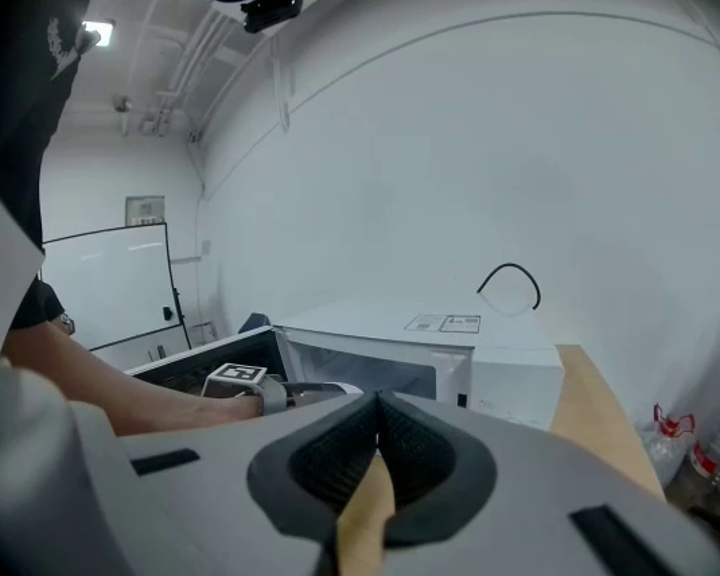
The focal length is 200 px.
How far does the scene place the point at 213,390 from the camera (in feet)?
0.68

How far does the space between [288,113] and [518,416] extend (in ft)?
5.23

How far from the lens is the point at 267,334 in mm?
345

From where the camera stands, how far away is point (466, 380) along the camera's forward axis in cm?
17.8

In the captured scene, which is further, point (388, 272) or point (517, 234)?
point (388, 272)

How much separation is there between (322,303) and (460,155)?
0.91 m

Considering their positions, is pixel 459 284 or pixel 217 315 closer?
pixel 459 284

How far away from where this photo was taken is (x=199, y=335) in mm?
1998

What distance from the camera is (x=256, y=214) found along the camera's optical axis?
4.311 feet

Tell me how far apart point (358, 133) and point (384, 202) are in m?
0.36

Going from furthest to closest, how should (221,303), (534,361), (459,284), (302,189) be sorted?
(221,303) → (302,189) → (459,284) → (534,361)

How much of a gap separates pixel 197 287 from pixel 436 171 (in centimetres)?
270.2

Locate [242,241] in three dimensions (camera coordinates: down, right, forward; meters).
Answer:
(-0.360, -0.921, 1.482)

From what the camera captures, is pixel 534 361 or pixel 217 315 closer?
pixel 534 361

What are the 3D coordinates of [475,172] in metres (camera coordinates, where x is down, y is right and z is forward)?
(-0.386, 0.376, 0.556)

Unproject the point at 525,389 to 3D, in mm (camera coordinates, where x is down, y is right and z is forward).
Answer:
(84, 132, 123)

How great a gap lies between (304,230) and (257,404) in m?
0.97

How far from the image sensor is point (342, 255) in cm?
93.2

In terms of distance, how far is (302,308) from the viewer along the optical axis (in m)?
1.18

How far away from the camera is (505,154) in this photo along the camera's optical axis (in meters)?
0.49

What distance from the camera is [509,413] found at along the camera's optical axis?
13.2cm

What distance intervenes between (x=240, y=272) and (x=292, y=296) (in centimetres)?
72.1

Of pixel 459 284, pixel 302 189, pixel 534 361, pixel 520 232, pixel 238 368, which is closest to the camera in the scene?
pixel 534 361
